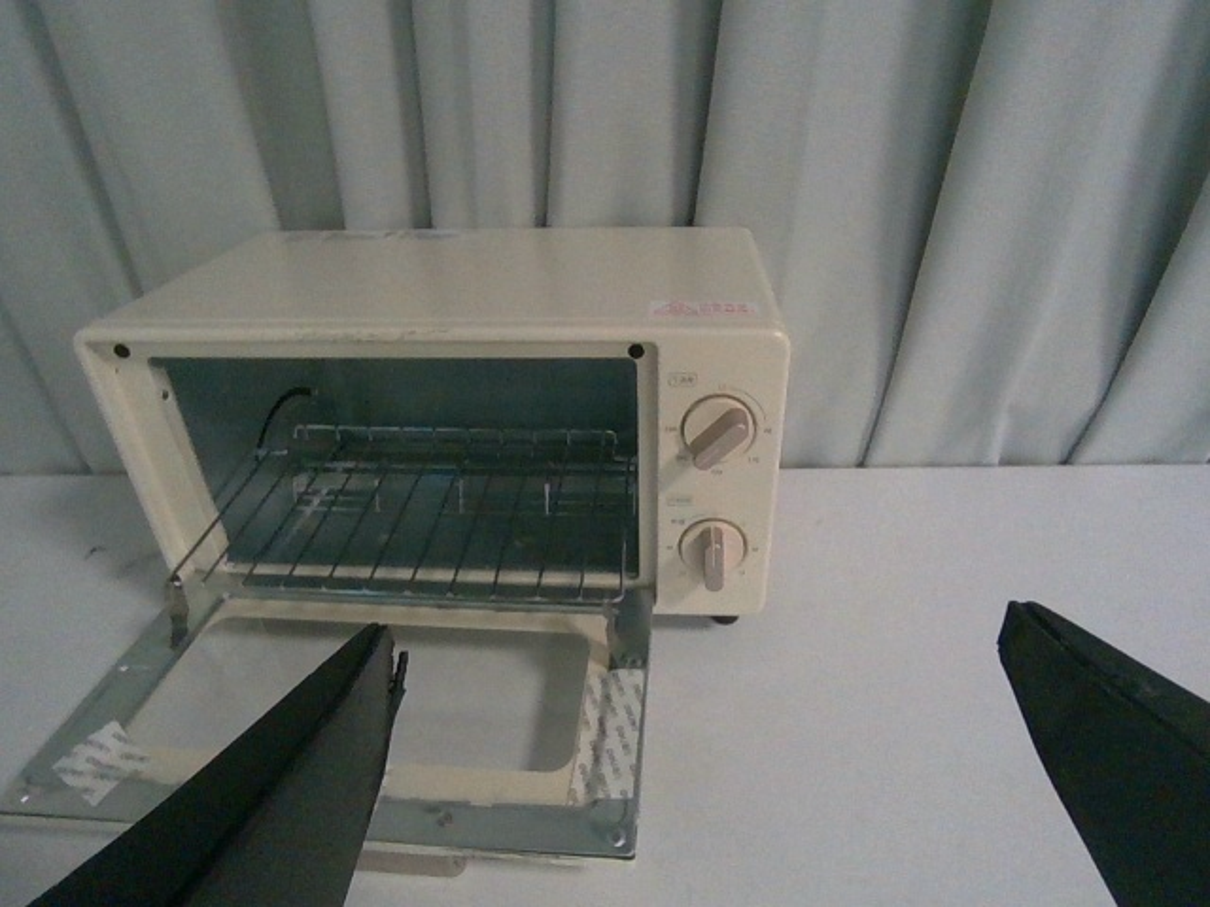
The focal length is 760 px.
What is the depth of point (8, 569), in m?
0.54
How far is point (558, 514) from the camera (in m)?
0.50
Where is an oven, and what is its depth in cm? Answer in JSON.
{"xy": [494, 444], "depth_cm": 57.2}
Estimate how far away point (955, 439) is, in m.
0.61
